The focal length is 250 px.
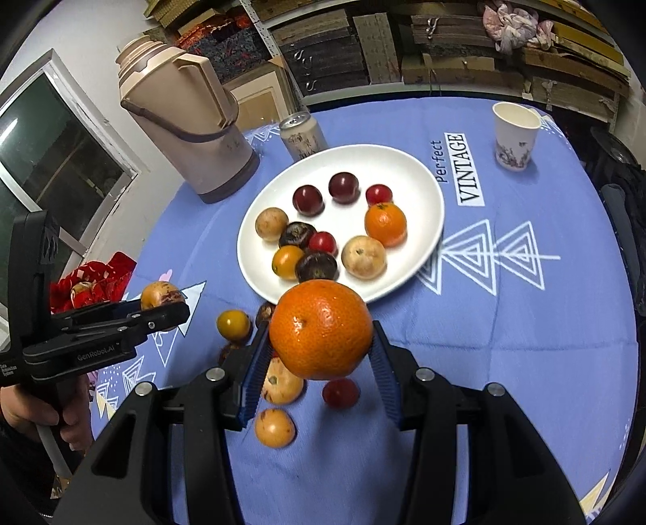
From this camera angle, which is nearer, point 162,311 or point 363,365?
point 162,311

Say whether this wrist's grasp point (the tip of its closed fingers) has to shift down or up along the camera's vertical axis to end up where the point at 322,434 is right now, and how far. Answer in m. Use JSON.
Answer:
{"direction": "down", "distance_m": 0.120}

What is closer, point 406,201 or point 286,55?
point 406,201

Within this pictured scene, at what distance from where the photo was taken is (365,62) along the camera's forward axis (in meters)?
0.89

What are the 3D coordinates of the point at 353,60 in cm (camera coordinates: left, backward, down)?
(-17.2, -90.2, -100.8)

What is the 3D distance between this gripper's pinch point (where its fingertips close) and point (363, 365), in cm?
10.9

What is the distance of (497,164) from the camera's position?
0.875ft

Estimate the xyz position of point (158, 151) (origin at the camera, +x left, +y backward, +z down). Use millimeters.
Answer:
(932, -1105, -663)

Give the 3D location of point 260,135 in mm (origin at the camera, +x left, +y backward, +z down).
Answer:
(143, -536, -318)

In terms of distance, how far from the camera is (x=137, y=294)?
0.41 m

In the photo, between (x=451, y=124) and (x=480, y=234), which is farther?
(x=451, y=124)

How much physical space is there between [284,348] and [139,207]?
4.770ft

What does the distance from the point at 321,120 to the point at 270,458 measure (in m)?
0.59

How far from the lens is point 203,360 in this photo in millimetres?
279

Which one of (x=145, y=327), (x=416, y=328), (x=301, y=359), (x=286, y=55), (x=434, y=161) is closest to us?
(x=301, y=359)

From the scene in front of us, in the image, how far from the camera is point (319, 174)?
0.36 m

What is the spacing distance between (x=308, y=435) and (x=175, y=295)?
0.17m

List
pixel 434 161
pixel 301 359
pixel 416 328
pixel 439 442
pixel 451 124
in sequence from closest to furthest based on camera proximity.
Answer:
pixel 439 442 < pixel 301 359 < pixel 416 328 < pixel 434 161 < pixel 451 124

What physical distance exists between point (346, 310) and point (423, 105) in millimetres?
495

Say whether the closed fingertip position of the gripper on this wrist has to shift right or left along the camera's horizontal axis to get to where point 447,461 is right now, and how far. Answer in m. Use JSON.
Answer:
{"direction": "right", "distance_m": 0.029}

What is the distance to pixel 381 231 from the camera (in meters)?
0.24

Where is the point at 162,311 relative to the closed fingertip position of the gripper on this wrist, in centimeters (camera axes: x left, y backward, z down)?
(11.7, -2.7, -0.2)

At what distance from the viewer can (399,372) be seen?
7.5cm

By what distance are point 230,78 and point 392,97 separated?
911mm

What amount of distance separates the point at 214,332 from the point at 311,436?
0.594ft

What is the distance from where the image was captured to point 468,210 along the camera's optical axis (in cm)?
25.3

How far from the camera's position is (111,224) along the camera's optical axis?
96.8cm
